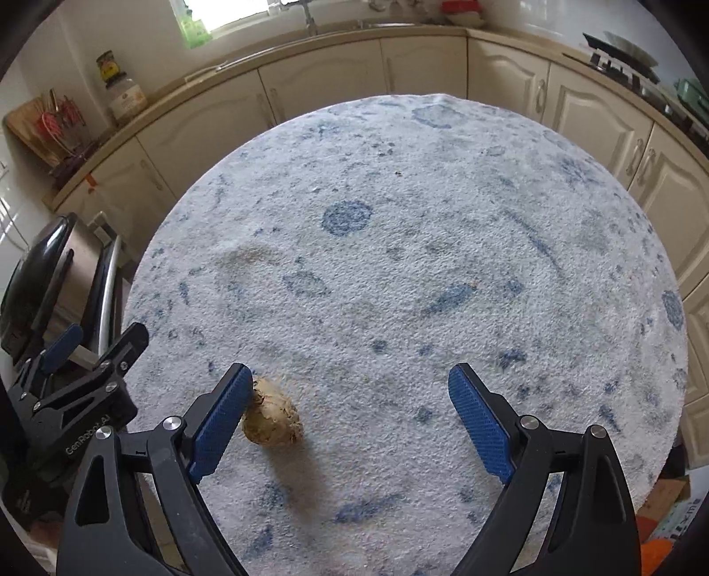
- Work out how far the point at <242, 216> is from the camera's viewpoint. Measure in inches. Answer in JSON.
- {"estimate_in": 9.1}
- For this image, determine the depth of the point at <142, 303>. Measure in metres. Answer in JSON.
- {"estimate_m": 0.195}
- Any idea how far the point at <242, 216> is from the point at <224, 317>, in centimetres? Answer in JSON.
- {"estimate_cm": 10.5}
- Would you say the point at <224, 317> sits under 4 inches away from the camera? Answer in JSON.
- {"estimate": false}
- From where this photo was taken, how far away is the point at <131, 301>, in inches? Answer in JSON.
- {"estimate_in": 7.9}
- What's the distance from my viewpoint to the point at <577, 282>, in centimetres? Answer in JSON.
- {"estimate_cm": 13.8}
